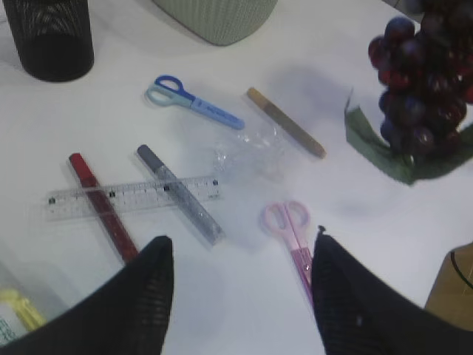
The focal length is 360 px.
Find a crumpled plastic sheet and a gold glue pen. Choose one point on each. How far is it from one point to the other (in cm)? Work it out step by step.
Crumpled plastic sheet: at (251, 151), depth ≈ 42.2 cm
Gold glue pen: at (285, 121), depth ≈ 45.6 cm
Gap across the image ≈ 5.9 cm
Depth gap = 45.6 − 42.2 = 3.4 cm
Distance = √(gap across the image² + depth gap²) = √(5.9² + 3.4²) = 6.8 cm
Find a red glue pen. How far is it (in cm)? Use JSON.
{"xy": [100, 207], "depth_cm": 33.1}
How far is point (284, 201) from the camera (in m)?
0.39
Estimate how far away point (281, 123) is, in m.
0.46
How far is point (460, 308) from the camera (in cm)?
36.4
